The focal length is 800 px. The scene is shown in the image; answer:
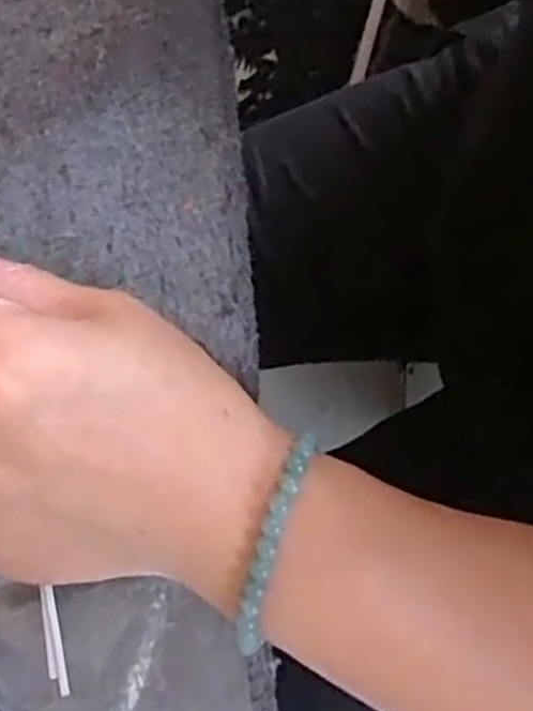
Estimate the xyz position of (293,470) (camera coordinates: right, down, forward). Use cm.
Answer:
(0.6, 2.8, 20.1)

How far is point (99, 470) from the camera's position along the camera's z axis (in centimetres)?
19.2

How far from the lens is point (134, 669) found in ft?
0.74

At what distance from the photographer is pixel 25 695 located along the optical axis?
220 millimetres

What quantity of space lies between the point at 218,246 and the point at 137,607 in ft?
0.37

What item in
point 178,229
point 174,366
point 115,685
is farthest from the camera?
point 178,229

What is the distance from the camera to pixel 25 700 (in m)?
0.22

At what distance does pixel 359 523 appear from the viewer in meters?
0.21

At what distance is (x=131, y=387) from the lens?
191 millimetres

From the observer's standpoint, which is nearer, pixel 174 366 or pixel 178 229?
pixel 174 366

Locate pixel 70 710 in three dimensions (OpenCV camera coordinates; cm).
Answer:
(-5.5, 9.7, 22.0)

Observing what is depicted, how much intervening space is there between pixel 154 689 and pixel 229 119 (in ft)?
0.58

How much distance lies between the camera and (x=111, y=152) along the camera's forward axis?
0.26m

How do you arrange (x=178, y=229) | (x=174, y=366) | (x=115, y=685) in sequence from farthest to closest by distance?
(x=178, y=229) → (x=115, y=685) → (x=174, y=366)

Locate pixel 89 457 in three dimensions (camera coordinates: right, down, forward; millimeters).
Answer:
(-43, 24, 190)

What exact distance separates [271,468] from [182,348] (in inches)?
1.51

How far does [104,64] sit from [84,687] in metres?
0.19

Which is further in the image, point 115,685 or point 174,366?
point 115,685

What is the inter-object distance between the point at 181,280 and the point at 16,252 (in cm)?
5.3

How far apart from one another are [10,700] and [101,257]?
0.13m

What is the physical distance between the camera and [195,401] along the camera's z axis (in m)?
0.20

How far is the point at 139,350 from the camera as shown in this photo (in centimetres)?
19.6
